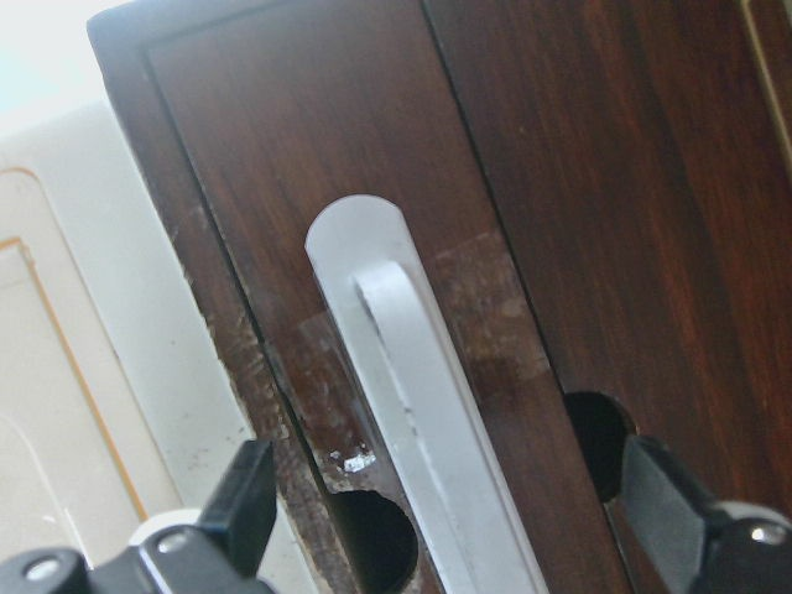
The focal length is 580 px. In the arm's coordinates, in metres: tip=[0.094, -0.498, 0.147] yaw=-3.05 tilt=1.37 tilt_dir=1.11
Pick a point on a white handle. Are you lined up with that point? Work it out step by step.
White handle: pixel (421, 410)
Going straight down, the gripper lands at: (475, 424)
Offset right in the picture ≈ -0.006 m
Offset up in the picture ≈ 0.021 m
Picture right, in the arm's axes = (cos(yaw), sin(yaw)) = (cos(-3.05), sin(-3.05)) = (-0.996, -0.091)
Picture up, in the arm's axes = (-sin(yaw), cos(yaw)) = (0.091, -0.996)
Move = offset right × picture right + offset up × picture up = -0.006 × (-0.996, -0.091) + 0.021 × (0.091, -0.996) = (0.008, -0.020) m
Goal = tip + move = (0.094, -0.498) + (0.008, -0.020) = (0.102, -0.518) m
Length of the move = √(0.008² + (-0.020)²) = 0.022 m
Lined up (within 0.02 m)? 0.022 ≥ 0.02, so no
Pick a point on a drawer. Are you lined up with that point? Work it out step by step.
Drawer: pixel (557, 186)
Going straight down, the gripper lands at: (475, 424)
Offset right in the picture ≈ -0.058 m (measured in the arm's xy plane; from this camera angle, the point appears right of the landing spot)
Offset up in the picture ≈ 0.006 m
Picture right, in the arm's axes = (cos(yaw), sin(yaw)) = (cos(-3.05), sin(-3.05)) = (-0.996, -0.091)
Picture up, in the arm's axes = (-sin(yaw), cos(yaw)) = (0.091, -0.996)
Move = offset right × picture right + offset up × picture up = -0.058 × (-0.996, -0.091) + 0.006 × (0.091, -0.996) = (0.058, -0.001) m
Goal = tip + move = (0.094, -0.498) + (0.058, -0.001) = (0.152, -0.499) m
Length of the move = √(0.058² + (-0.001)²) = 0.058 m
Lined up (within 0.02 m)? 0.058 ≥ 0.02, so no
